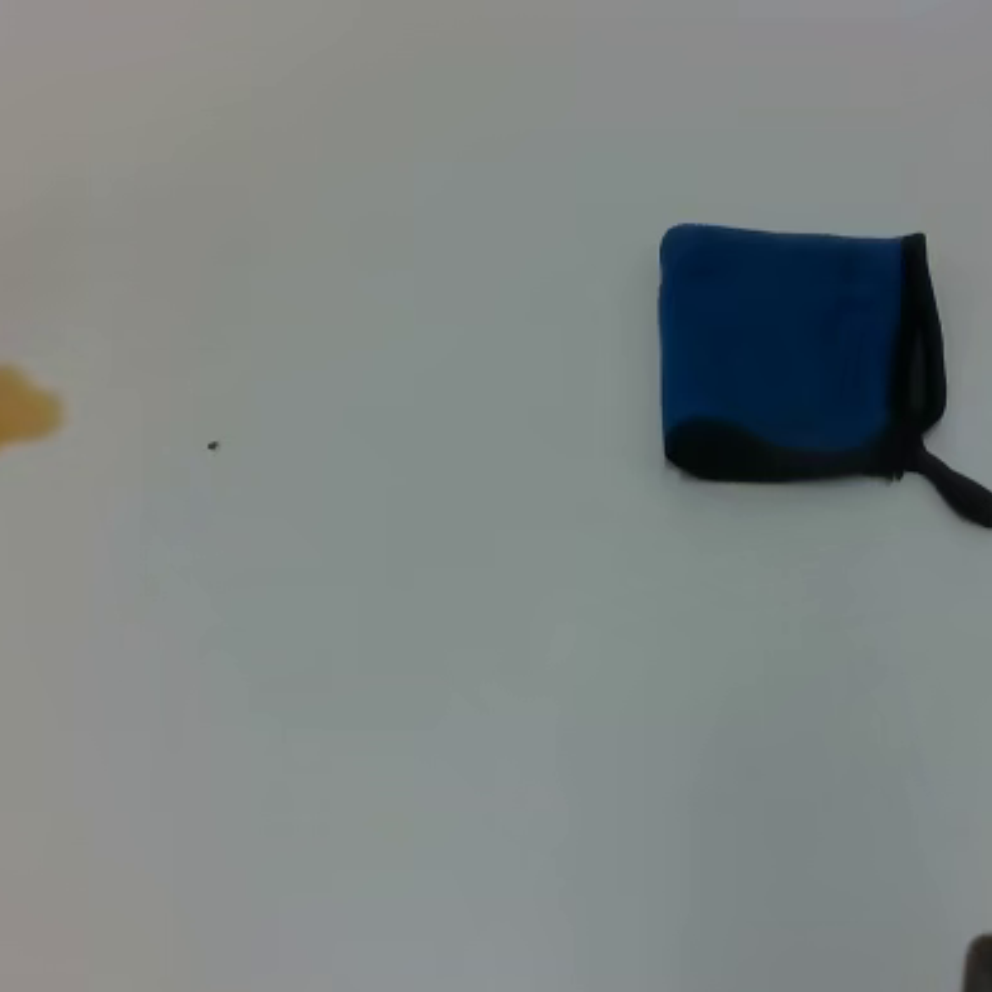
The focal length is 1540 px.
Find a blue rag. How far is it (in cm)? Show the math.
Location: (792, 351)
Endpoints: (660, 368), (944, 381)
Size in the image = √((944 − 660)² + (381 − 368)²) = 284 px
Actual size ≈ 11.0 cm
Depth = focal length × actual size ÷ size in the image = 1540 × 11.0 ÷ 284 = 59.6 cm
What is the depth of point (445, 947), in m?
0.487
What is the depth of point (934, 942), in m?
0.490
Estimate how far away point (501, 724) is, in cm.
52.9
